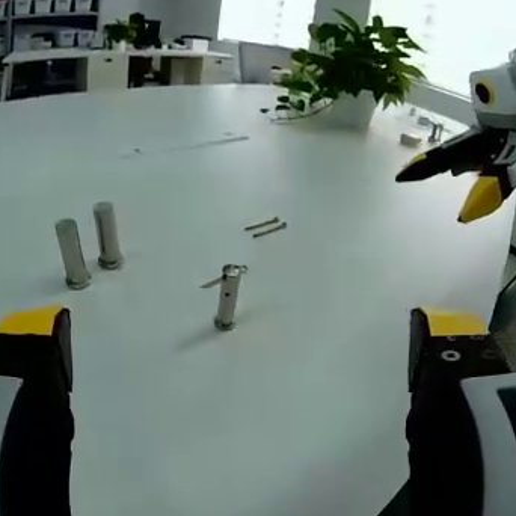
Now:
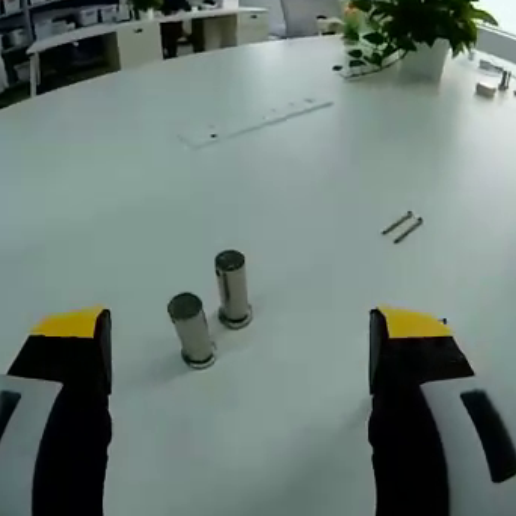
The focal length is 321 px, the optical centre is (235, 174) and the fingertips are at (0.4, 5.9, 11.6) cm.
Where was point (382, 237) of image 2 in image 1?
[244, 232]
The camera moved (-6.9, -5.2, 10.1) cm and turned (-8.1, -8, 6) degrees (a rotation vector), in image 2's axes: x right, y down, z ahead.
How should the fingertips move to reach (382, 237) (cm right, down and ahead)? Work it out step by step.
Match in image 1: (244, 232)
Lens distortion: too large to triangulate
Depth by eye ≈ 28.4 cm
Right of the camera ≈ 14.3 cm
Down from the camera ≈ 6.1 cm
From the fingertips = (right, down, depth) - fingertips = (14.3, 6.1, 28.4) - (0.4, 5.9, 11.6) = (13.9, 0.2, 16.8) cm
Is that point where the fingertips would close? no
